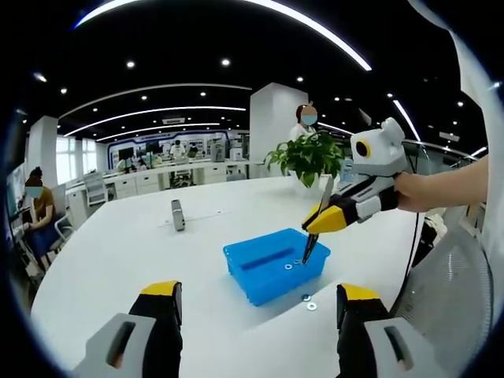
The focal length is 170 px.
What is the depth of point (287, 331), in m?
0.176
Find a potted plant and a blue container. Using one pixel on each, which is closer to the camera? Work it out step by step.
Potted plant: pixel (310, 157), depth ~ 67.6 cm
Blue container: pixel (257, 260), depth ~ 33.0 cm
Compare the depths: 33.0 < 67.6
Closer to the camera: blue container
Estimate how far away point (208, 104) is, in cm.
405.7
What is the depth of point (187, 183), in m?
4.379
